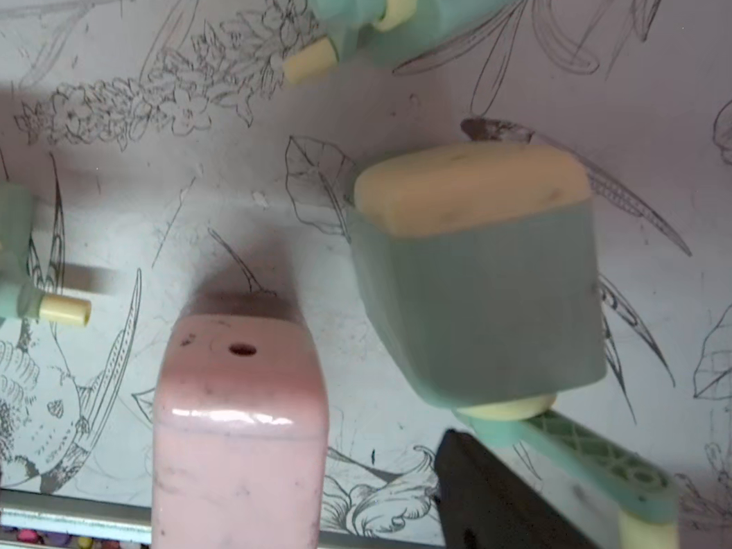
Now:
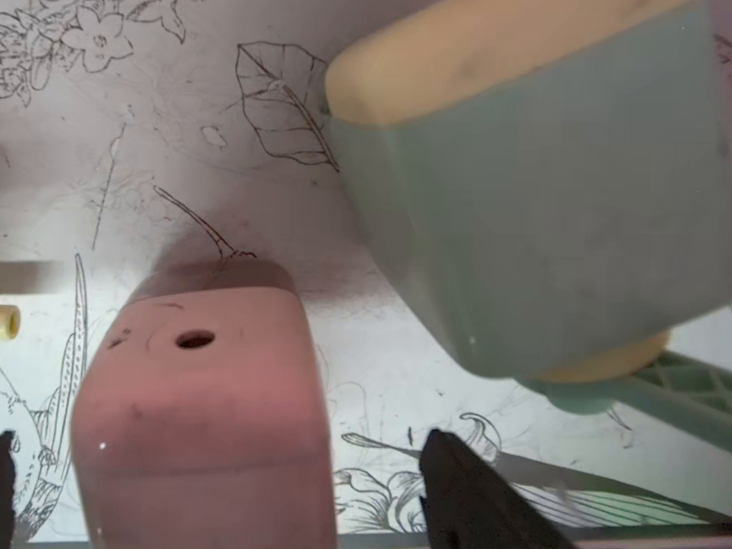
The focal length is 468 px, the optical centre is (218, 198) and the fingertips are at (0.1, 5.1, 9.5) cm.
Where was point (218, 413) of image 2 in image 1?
[262, 399]
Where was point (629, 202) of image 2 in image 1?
[534, 312]
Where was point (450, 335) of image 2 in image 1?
[416, 373]
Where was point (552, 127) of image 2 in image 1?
[493, 259]
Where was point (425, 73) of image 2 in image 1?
[424, 212]
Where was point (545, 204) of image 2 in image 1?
[484, 303]
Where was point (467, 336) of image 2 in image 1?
[428, 374]
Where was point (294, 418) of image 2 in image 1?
[310, 411]
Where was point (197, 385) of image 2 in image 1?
[248, 380]
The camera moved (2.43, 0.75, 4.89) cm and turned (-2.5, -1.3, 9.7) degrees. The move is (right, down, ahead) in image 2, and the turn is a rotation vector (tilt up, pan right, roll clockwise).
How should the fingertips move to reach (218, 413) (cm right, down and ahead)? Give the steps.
In image 1: (262, 399)
Lens distortion: small
Without the rotation = (262, 399) rotated by (2.5, 1.3, -9.7) degrees = (303, 365)
Shift in x = 303 - 218 = 85 px
Pixels from centre = 303 - 218 = 85 px
Depth = (focal length * move right - pixels from centre * move ahead) / shift = (468 * 2.43 - 85 * 4.89) / 85 = (1137.24 - 415.65) / 85 = 721.59 / 85 = 8.5 cm
Right of the camera: about 0.0 cm
Down from the camera: about 3.6 cm
From the fingertips = (right, down, depth) - fingertips = (0.0, 3.6, 8.5) - (0.1, 5.1, 9.5) = (-0.1, -1.5, -1.0) cm
Is that point where the fingertips would close? maybe
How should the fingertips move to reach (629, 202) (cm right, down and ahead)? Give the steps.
In image 1: (534, 312)
Lens distortion: small
Without the rotation = (534, 312) rotated by (2.5, 1.3, -9.7) degrees = (561, 236)
Shift in x = 561 - 629 = -68 px
Pixels from centre = 561 - 218 = 343 px
Depth = (focal length * move right - pixels from centre * move ahead) / shift = (468 * 2.43 - 343 * 4.89) / (-68) = (1137.24 - 1677.27) / (-68) = -540.03 / (-68) = 7.9 cm
Right of the camera = (x - centre x) * depth / focal length = (629 - 218) * 7.9 / 468 = 6.9 cm
Down from the camera = (y - centre y) * depth / focal length = (202 - 198) * 7.9 / 468 = 0.1 cm
From the fingertips = (right, down, depth) - fingertips = (6.9, 0.1, 7.9) - (0.1, 5.1, 9.5) = (6.8, -5.0, -1.6) cm
Is that point where the fingertips would close? no
